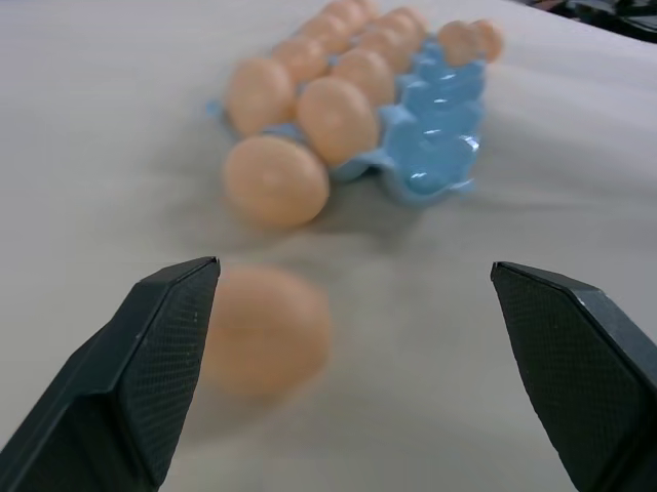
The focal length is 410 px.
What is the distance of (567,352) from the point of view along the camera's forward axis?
0.234 ft

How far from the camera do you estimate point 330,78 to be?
204 mm

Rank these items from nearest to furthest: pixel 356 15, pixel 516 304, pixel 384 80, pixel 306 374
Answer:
pixel 516 304 → pixel 306 374 → pixel 384 80 → pixel 356 15

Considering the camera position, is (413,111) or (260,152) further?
(413,111)

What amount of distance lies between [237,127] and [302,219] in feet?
0.26

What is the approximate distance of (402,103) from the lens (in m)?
0.24

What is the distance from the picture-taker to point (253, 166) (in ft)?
0.58

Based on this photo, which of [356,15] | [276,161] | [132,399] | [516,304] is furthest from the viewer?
[356,15]

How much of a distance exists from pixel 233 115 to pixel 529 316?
0.621ft

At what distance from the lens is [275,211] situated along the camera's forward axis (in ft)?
0.59

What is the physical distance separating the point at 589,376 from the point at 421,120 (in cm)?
20.4

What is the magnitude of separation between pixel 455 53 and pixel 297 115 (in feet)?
0.57

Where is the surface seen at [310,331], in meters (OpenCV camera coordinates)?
(-0.005, 0.026, 0.122)

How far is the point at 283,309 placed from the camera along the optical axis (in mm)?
120

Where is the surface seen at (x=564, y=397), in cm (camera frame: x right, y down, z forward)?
(4.3, 2.7, 7.2)

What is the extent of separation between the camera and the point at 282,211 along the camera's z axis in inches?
7.04

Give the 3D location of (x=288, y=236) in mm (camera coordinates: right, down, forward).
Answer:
(-17, -5, 184)

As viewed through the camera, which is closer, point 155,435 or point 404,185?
point 155,435

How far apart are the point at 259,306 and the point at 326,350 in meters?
0.03

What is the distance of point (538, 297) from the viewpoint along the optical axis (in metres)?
0.08

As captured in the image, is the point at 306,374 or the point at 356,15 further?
the point at 356,15

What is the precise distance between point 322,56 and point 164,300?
210mm

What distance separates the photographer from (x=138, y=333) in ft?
0.21
